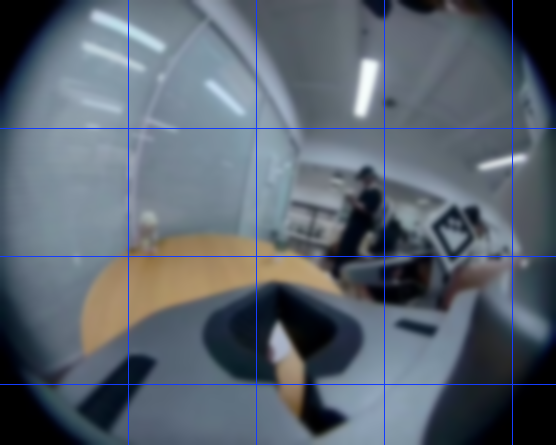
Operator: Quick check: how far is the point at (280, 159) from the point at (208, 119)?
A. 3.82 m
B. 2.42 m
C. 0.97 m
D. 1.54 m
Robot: D
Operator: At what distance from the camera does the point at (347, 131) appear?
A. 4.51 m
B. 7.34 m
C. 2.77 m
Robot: C
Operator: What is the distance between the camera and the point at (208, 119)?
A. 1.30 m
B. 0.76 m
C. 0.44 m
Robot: B
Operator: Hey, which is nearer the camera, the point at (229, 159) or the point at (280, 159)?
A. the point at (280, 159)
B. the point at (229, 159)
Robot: B
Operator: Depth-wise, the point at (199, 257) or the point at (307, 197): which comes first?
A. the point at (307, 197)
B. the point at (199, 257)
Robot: B
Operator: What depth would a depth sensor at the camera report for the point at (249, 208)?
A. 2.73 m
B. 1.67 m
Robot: B
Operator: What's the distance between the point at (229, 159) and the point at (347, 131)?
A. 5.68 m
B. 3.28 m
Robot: B
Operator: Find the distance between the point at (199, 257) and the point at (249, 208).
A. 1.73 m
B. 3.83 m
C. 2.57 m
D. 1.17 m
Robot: D
